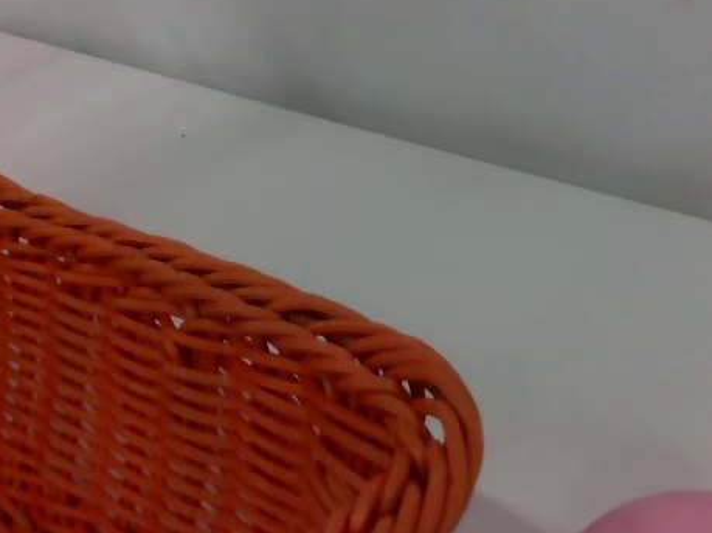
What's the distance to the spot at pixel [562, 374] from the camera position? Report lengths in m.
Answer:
0.304 metres.
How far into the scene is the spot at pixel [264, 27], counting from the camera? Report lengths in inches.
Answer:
19.2 inches.
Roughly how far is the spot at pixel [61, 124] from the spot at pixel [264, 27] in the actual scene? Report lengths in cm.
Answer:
12.6 centimetres.
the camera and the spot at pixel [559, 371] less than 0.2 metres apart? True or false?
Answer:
False.
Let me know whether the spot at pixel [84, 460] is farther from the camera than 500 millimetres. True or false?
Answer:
False.
